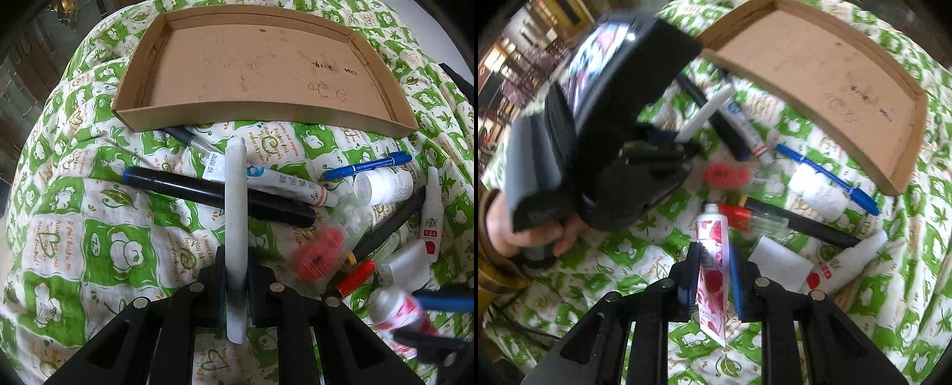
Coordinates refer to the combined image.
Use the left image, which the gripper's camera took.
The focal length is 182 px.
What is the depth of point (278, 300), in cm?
6.6
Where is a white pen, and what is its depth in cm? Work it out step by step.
Pixel: (235, 207)
Opposite edges: (224, 241), (248, 241)
Apparent size = 248 - 224 = 24 px
Actual size ~ 1.2 cm
Depth = focal length * actual size / apparent size = 182 * 1.2 / 24 = 9.1 cm
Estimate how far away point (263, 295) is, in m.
0.072
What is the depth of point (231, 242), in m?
0.091
